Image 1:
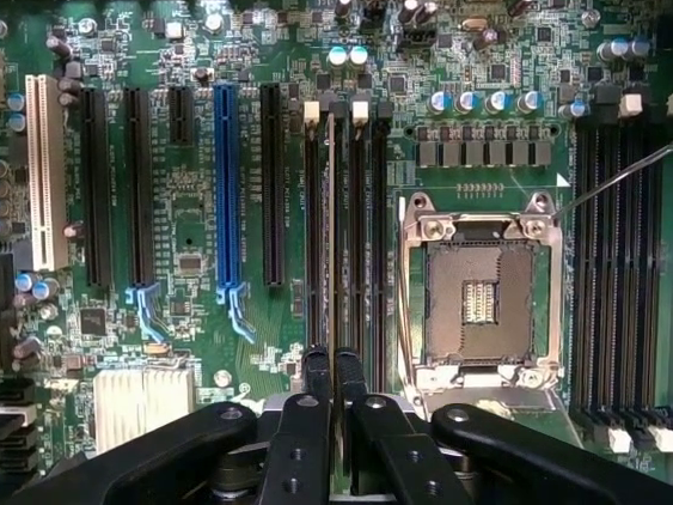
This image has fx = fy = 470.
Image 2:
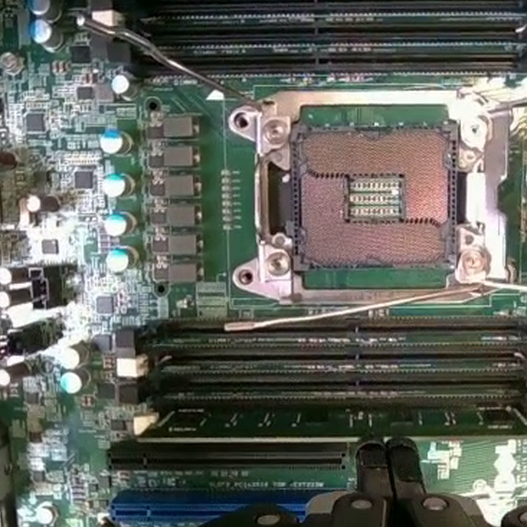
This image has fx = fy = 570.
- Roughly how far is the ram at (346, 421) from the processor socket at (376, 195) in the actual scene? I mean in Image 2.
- 81 millimeters.
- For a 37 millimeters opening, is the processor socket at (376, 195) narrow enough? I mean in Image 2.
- No.
